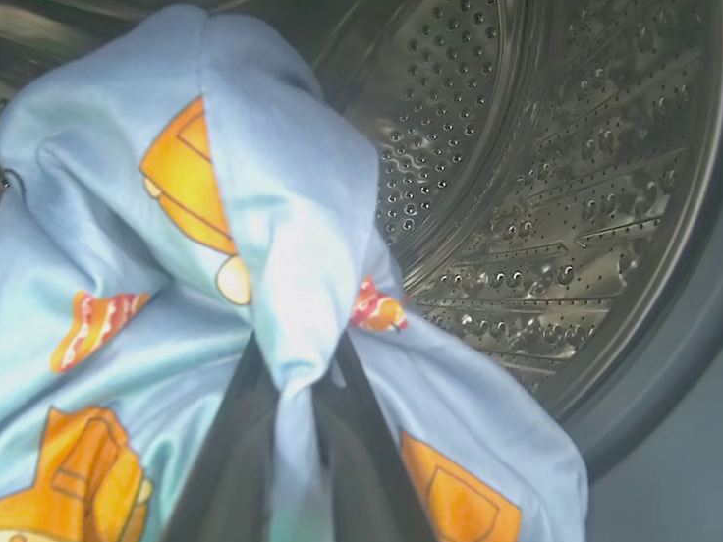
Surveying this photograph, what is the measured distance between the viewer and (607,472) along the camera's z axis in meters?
0.17

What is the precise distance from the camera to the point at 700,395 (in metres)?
0.14

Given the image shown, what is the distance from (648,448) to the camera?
6.16 inches

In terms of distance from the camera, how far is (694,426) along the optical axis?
14.5 centimetres

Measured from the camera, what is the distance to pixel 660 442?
0.15 meters

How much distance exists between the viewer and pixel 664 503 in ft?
0.49

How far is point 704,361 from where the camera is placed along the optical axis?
0.470ft

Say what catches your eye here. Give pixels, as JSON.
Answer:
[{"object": "perforated steel drum", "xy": [567, 192]}, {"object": "clothes", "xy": [146, 291]}]

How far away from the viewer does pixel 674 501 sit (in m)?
0.15
